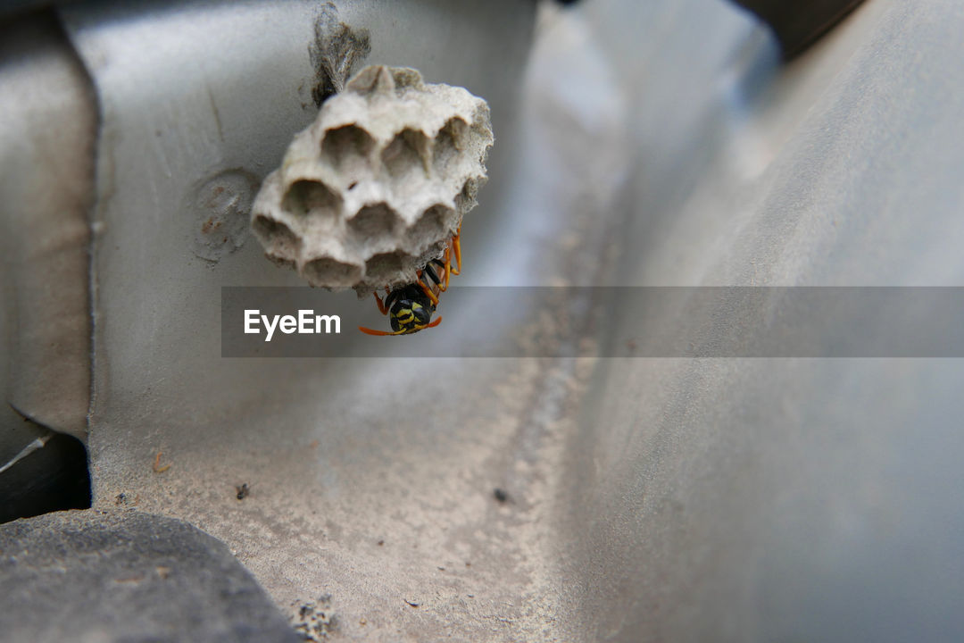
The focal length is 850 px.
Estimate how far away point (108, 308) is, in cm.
5.4
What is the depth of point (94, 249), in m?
0.052
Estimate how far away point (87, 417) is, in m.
0.057
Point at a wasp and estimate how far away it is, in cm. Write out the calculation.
Position in the image: (419, 296)
Opposite edges: (383, 334), (459, 227)
Span in the image = √((459 − 383)² + (334 − 227)²) = 131 px
Actual span ≈ 1.0 cm
Distance = focal length × actual span / span in the image = 850 × 1.0 / 131 = 6.5 cm
